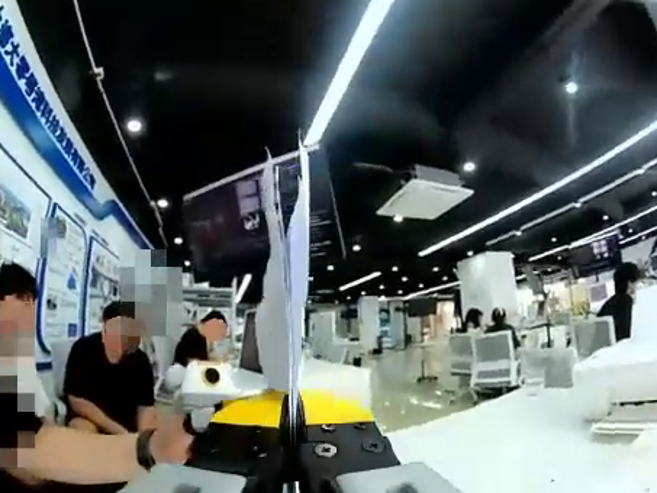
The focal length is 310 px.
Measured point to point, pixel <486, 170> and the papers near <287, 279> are 13.1 ft apart.
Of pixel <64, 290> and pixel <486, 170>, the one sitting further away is pixel <486, 170>.
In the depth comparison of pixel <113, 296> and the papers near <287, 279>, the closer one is the papers near <287, 279>.
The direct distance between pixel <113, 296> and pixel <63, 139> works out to 6.2 ft.
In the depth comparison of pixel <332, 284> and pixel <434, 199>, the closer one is pixel <434, 199>.
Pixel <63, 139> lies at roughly 4.8 ft from the camera.
